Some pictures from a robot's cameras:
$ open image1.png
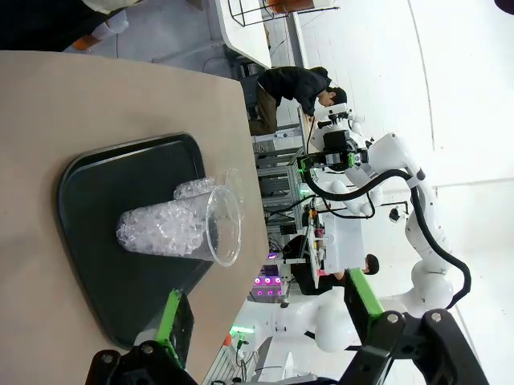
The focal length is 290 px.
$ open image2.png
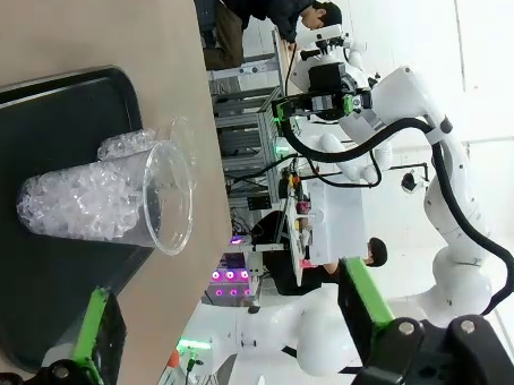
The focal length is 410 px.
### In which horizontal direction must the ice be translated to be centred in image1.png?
right

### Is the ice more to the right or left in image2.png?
left

